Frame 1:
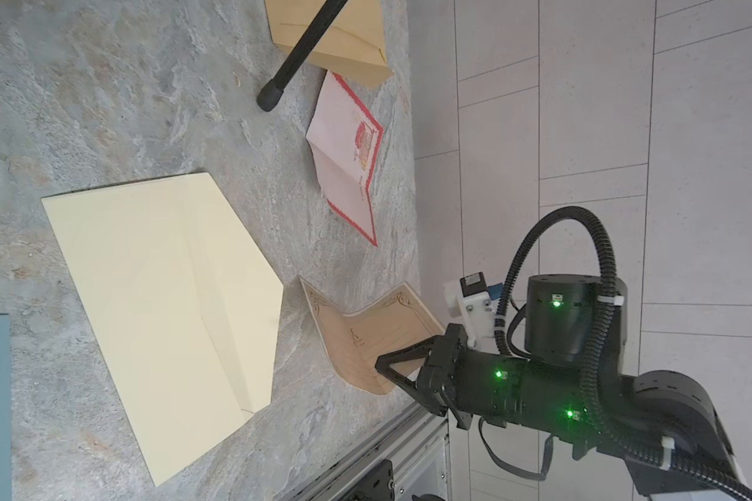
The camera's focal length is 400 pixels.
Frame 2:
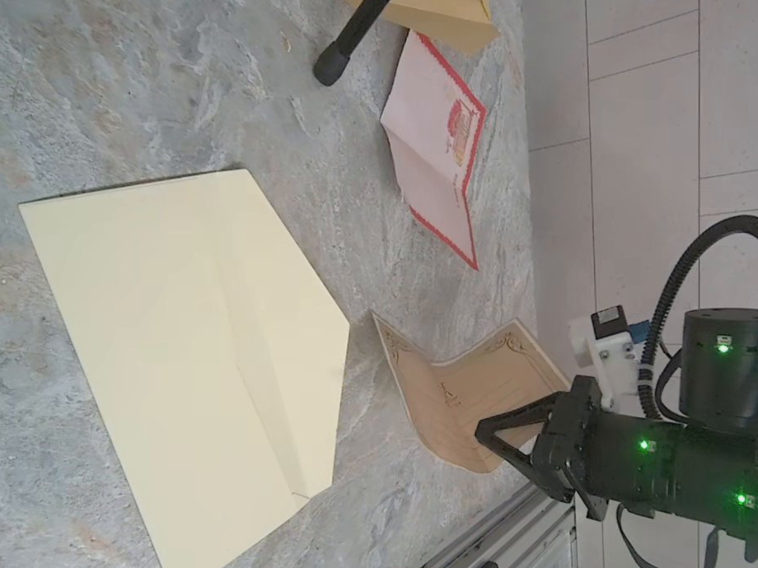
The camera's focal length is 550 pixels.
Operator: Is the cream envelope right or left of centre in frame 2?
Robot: left
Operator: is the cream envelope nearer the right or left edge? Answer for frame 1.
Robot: left
